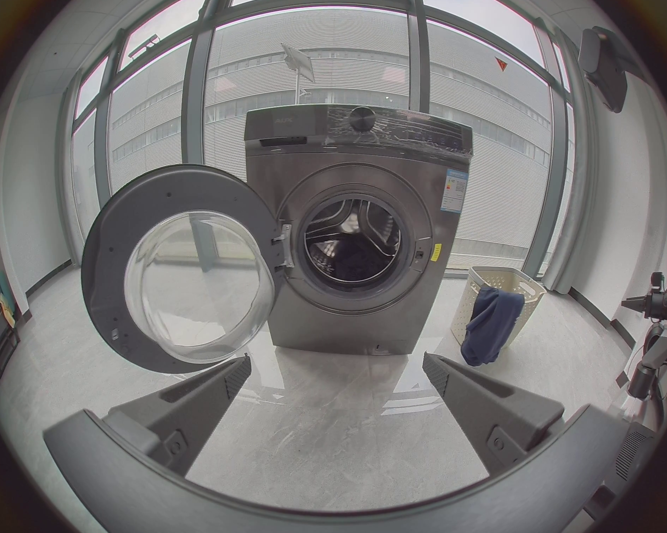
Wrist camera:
[INFO] estimated depth of the spot at pixel (384,311): 59 centimetres
[INFO] the spot at pixel (354,403) camera range: 54 centimetres
[INFO] the spot at pixel (259,166) vs the spot at pixel (281,388) closest: The spot at pixel (259,166)
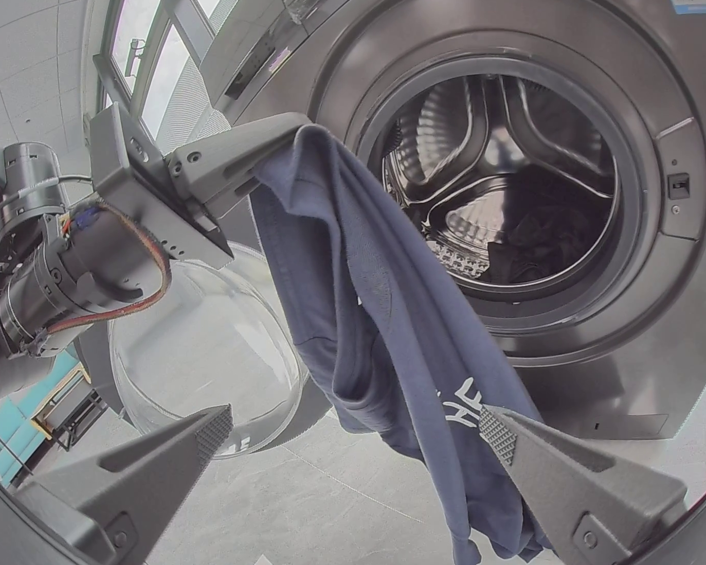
[INFO] estimated depth of the spot at pixel (581,182): 37 centimetres
[INFO] the spot at pixel (542,186) camera range: 41 centimetres
[INFO] the spot at pixel (324,145) vs the spot at pixel (174,351) closest: The spot at pixel (324,145)
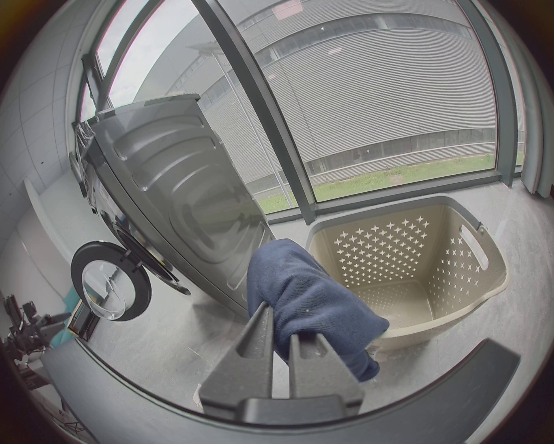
[INFO] estimated depth of the spot at pixel (208,94): 69 centimetres
[INFO] the spot at pixel (163,107) camera range: 29 centimetres
[INFO] the spot at pixel (243,161) vs the spot at pixel (355,234) closest: The spot at pixel (355,234)
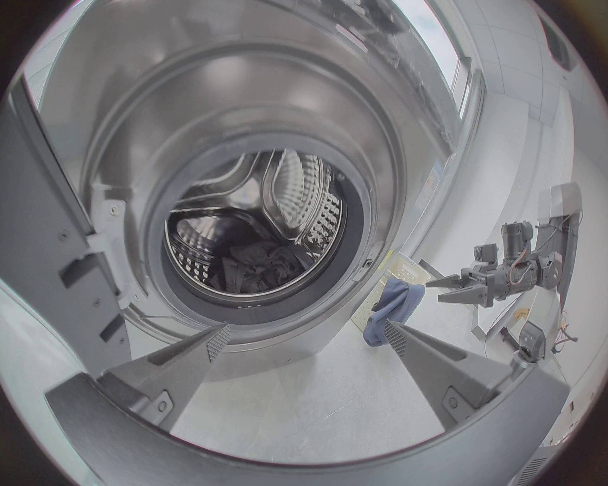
[INFO] estimated depth of the spot at pixel (446,254): 166 centimetres
[INFO] the spot at pixel (294,116) camera range: 13 centimetres
[INFO] the spot at pixel (424,221) vs the spot at pixel (286,370) closest: The spot at pixel (286,370)
